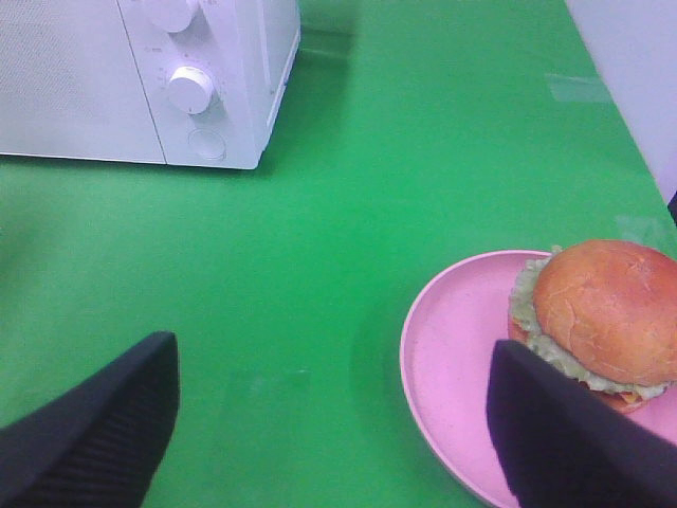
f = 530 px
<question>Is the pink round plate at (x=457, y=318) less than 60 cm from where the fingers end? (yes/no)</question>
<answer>yes</answer>
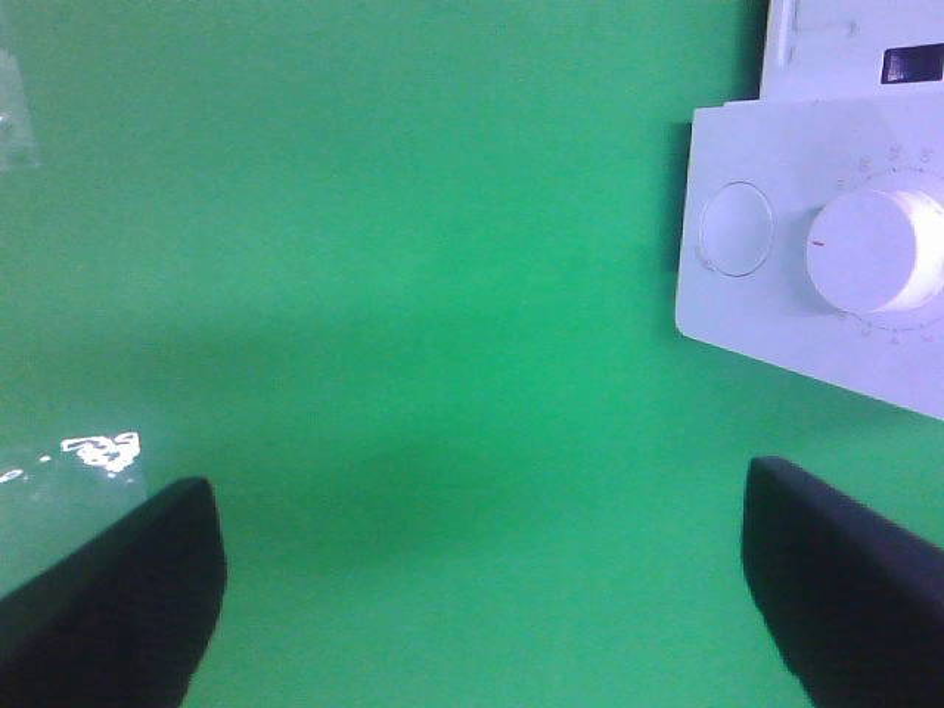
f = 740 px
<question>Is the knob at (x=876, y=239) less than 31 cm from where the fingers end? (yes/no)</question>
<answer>yes</answer>
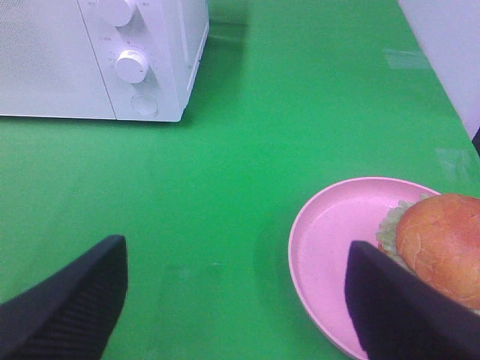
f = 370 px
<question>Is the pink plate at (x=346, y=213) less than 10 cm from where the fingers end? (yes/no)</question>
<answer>no</answer>
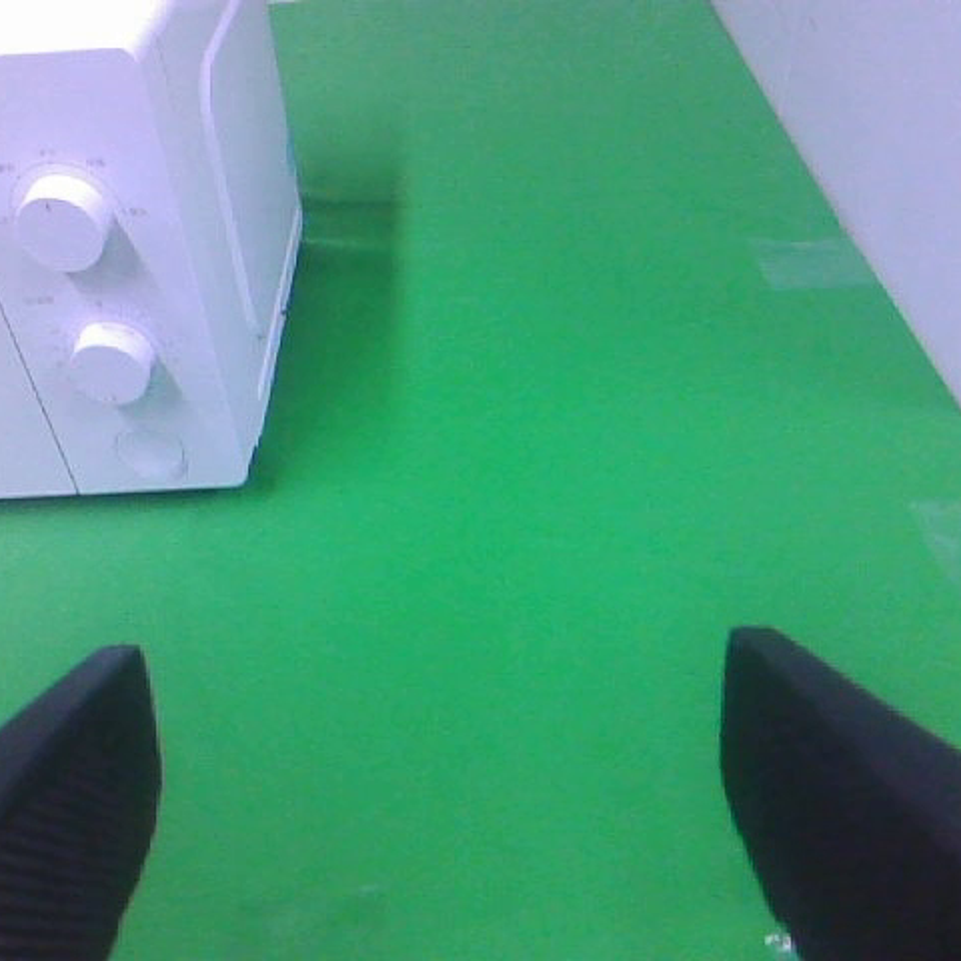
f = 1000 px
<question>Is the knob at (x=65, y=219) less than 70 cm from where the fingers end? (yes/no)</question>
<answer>yes</answer>
